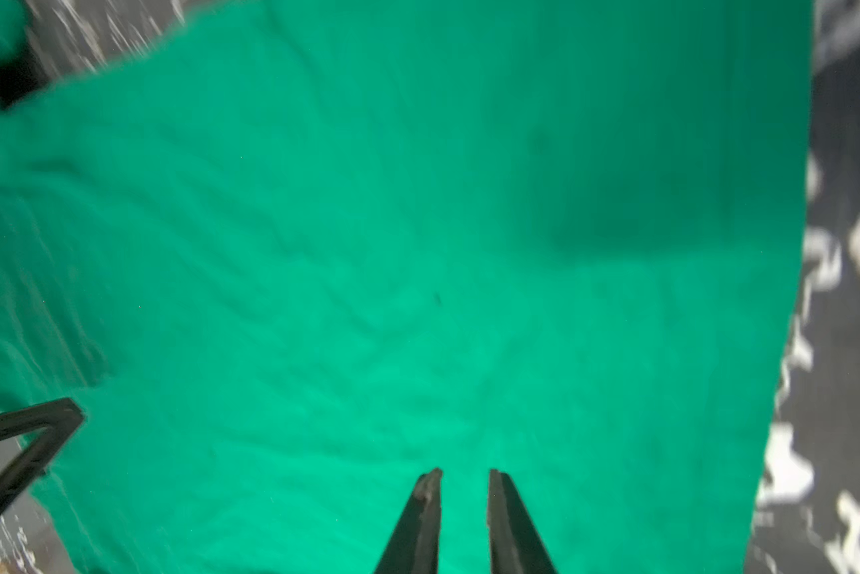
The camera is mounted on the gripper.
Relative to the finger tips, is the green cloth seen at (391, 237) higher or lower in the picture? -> higher
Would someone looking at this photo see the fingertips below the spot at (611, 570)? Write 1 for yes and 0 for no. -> 0
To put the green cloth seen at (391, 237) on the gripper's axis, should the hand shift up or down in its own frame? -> up
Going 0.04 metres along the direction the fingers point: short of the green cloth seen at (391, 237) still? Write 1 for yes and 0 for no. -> 1
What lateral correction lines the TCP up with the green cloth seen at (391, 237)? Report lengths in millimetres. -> left by 36 millimetres
